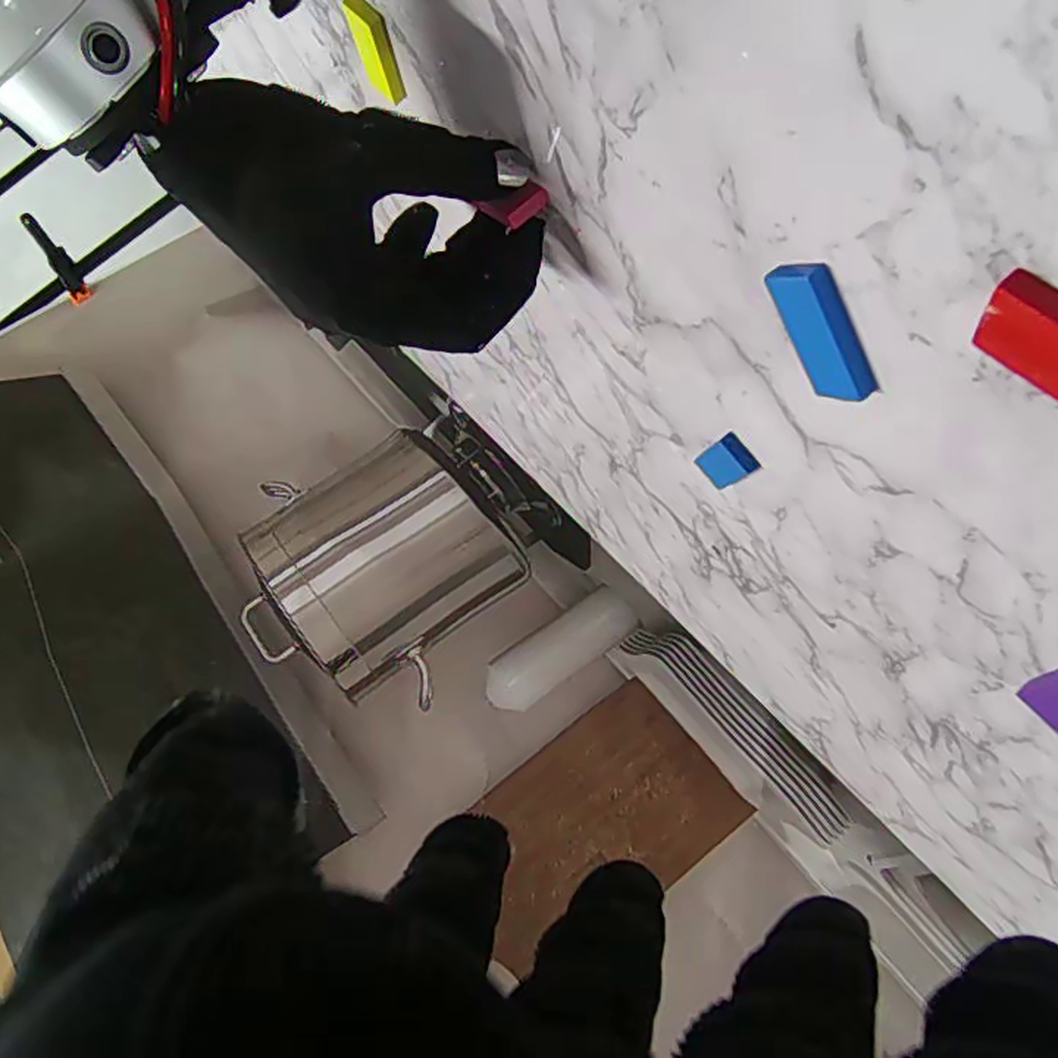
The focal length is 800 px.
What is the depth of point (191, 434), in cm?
101.2
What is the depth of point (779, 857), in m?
0.67
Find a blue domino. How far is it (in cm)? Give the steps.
Location: (801, 284)
Opposite edges: (791, 264), (855, 400)
Span in the image = sqrt((855 - 791)^2 + (400 - 264)^2) = 150 px
Actual span ≈ 4.5 cm
Depth = focal length * actual span / span in the image = 800 * 4.5 / 150 = 24.0 cm
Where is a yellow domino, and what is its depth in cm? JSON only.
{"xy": [396, 85], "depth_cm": 36.7}
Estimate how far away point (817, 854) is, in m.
0.66
